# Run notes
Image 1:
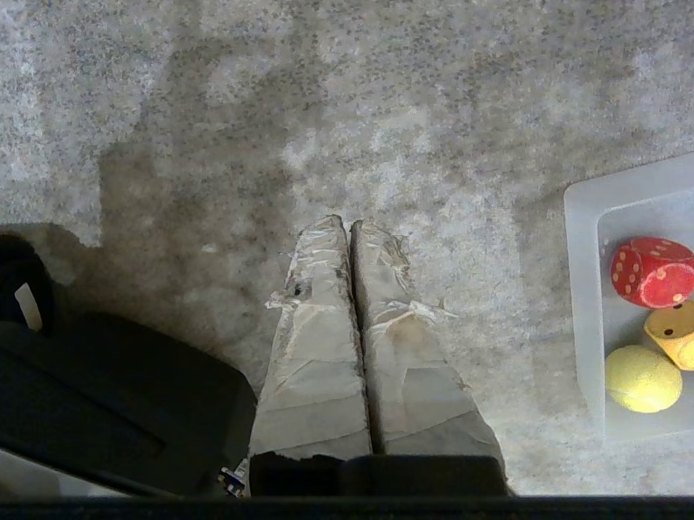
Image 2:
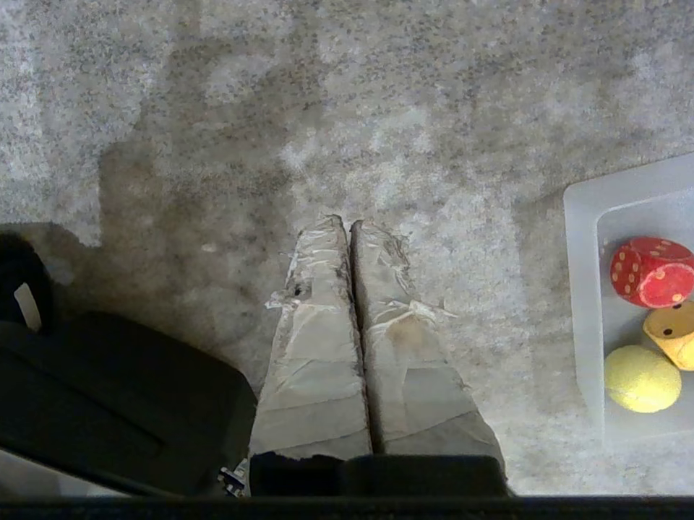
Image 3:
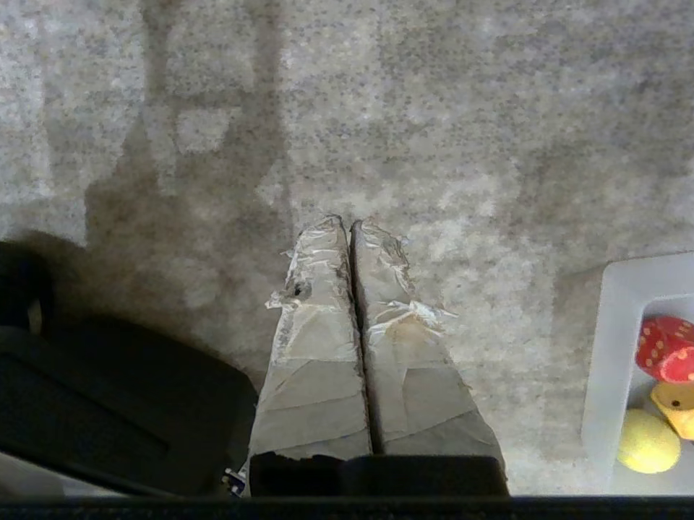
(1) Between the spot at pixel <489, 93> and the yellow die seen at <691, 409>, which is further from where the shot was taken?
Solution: the yellow die seen at <691, 409>
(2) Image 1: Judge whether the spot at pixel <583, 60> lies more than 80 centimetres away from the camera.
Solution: no
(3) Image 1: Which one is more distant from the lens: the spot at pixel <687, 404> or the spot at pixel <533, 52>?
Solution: the spot at pixel <687, 404>
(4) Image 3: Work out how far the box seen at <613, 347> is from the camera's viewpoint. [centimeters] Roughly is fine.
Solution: 46 centimetres
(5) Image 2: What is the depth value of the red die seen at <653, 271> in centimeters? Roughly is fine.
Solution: 43 centimetres
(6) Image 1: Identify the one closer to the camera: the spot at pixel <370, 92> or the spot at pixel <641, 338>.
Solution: the spot at pixel <370, 92>
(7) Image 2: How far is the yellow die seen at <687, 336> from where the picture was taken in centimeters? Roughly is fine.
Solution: 45 centimetres
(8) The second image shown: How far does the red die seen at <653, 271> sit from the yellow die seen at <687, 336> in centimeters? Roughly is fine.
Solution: 7 centimetres
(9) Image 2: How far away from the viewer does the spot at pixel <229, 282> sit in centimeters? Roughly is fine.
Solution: 47 centimetres
